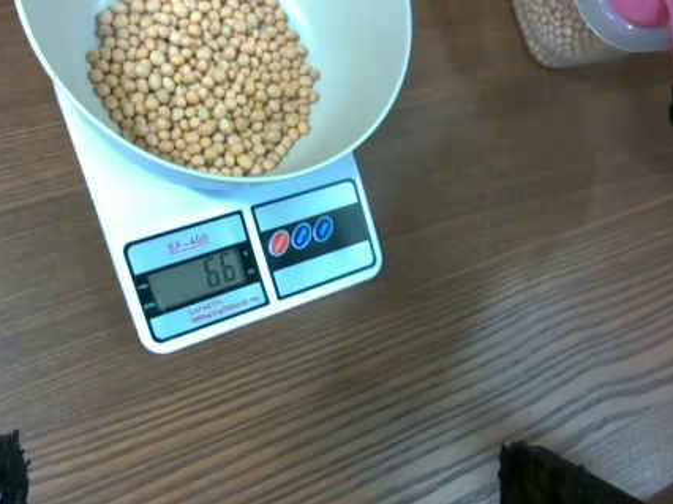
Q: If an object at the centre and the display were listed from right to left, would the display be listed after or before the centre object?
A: after
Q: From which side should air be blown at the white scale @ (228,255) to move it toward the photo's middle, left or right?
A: left
